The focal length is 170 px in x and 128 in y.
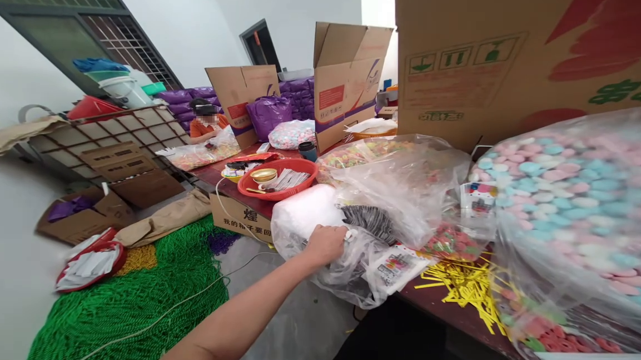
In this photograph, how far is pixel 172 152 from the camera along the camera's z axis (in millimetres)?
1127

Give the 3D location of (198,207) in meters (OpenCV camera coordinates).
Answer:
(-0.937, 0.284, 1.255)

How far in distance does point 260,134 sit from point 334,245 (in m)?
1.152

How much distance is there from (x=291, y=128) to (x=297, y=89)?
180.5 centimetres

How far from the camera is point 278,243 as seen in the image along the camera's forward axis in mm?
413

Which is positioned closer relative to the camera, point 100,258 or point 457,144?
point 457,144

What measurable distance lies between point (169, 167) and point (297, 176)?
2.410 m

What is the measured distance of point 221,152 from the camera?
1136 millimetres

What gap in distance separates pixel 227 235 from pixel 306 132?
3.520 ft

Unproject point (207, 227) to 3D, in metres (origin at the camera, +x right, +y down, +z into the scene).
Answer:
(-0.808, 0.447, 1.173)

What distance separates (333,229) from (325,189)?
0.585ft

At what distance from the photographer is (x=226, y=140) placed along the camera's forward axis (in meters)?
1.197

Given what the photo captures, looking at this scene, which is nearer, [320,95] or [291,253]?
[291,253]

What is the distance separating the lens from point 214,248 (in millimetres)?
1137

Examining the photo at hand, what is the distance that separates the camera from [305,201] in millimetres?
506

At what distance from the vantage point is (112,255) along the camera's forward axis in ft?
3.081

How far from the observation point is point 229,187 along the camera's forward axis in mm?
772

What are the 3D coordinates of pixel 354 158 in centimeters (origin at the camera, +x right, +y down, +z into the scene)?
(11.7, -10.0, 62.7)

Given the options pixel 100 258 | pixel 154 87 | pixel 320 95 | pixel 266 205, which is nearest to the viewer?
pixel 266 205

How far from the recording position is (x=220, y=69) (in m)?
0.840

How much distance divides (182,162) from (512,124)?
1.500 m

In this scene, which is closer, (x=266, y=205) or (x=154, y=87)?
(x=266, y=205)

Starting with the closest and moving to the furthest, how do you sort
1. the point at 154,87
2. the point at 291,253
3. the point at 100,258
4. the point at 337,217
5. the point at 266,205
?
the point at 291,253
the point at 337,217
the point at 266,205
the point at 100,258
the point at 154,87
